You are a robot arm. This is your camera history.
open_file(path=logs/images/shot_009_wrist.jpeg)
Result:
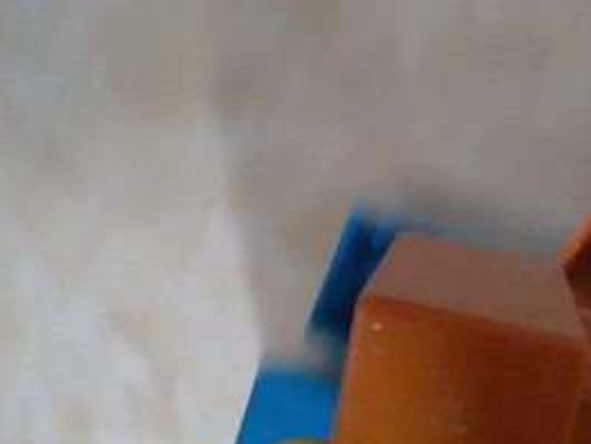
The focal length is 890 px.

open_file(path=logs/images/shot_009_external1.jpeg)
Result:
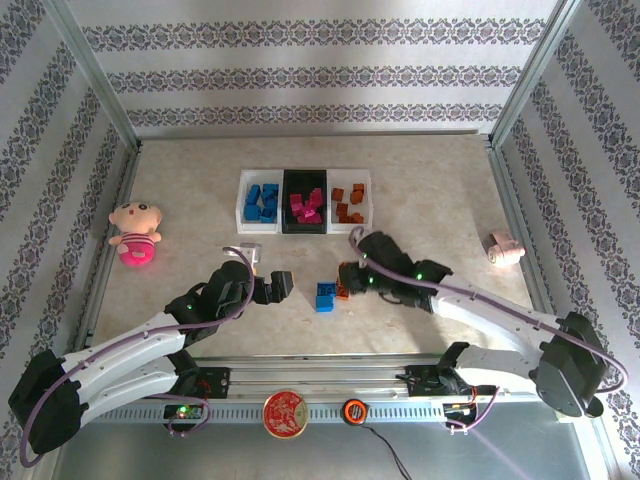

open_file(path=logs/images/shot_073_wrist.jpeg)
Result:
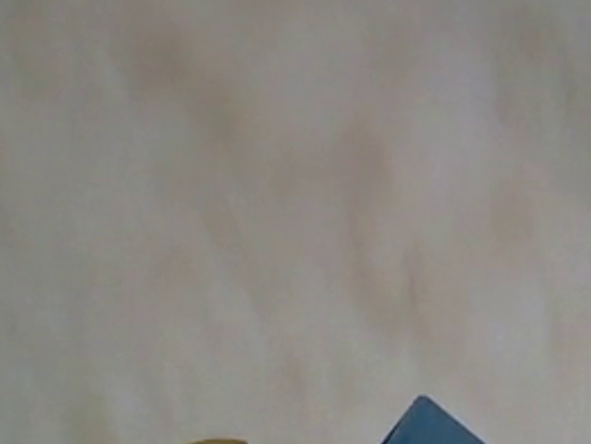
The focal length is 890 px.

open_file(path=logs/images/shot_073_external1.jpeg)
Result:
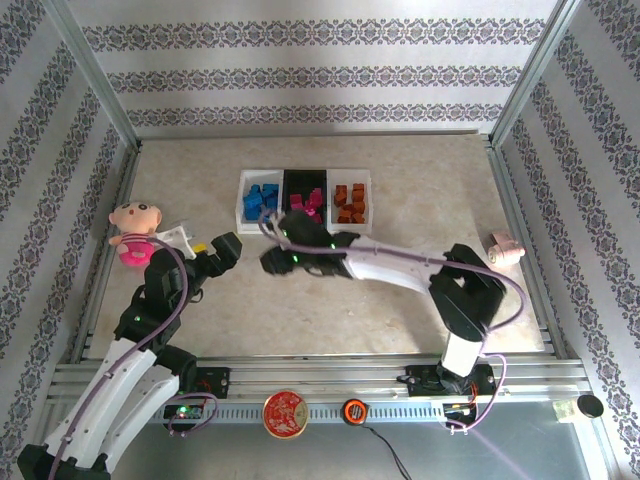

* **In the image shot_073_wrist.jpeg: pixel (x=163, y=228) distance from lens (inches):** 10.6
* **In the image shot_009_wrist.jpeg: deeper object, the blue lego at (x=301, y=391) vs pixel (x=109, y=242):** pixel (x=109, y=242)
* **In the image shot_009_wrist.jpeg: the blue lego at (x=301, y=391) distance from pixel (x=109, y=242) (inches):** 3.7
